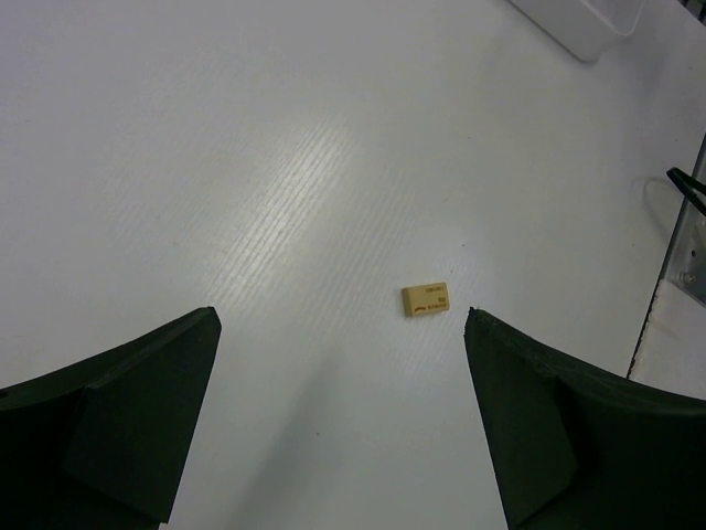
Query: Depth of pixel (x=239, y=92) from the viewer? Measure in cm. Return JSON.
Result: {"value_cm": 31.3}
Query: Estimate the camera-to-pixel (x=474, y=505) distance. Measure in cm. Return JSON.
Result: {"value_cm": 32.7}
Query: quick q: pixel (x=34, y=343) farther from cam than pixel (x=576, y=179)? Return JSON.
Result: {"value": false}
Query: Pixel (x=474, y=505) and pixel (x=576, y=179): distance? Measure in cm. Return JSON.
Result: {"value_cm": 29.6}
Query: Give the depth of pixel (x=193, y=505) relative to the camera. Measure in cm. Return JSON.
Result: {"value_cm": 26.9}
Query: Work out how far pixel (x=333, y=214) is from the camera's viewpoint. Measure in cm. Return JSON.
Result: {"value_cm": 32.3}
